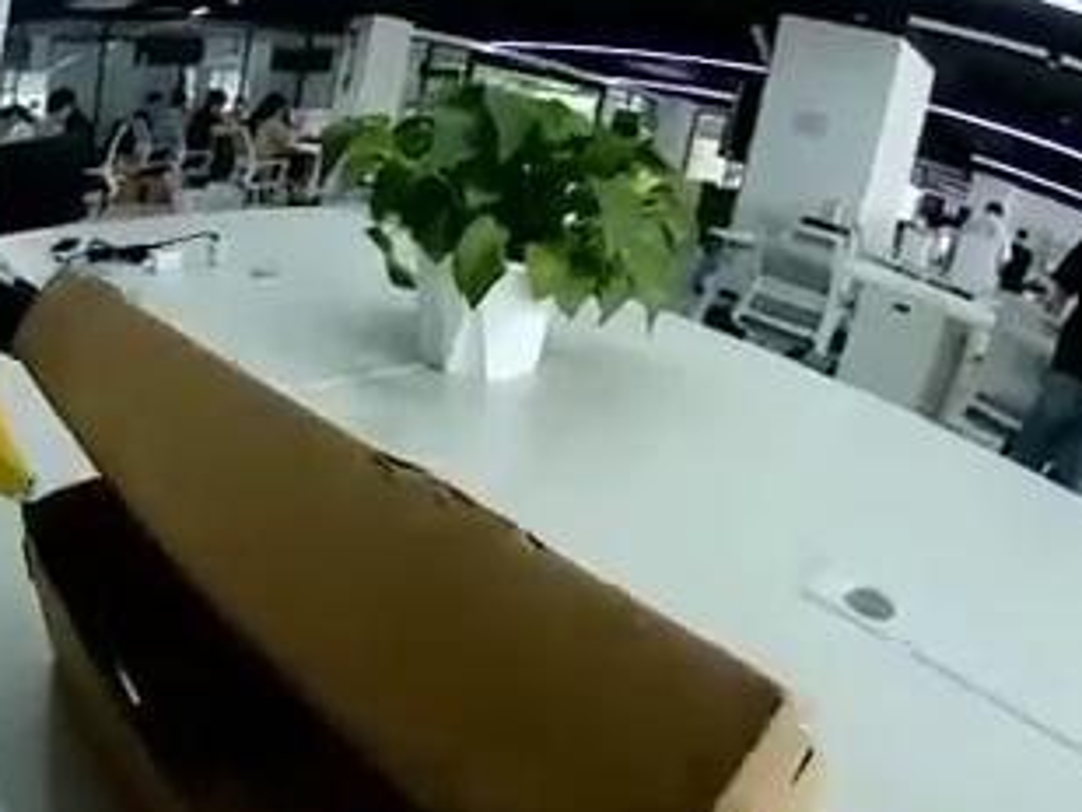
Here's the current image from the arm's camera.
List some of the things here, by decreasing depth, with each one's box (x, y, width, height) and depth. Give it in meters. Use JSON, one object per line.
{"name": "white office chair", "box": [242, 158, 49, 48], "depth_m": 5.338}
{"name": "white office chair", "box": [732, 220, 122, 137], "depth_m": 3.141}
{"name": "white office chair", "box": [942, 298, 112, 150], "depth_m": 2.725}
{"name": "green potted plant", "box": [326, 84, 371, 294], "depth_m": 0.614}

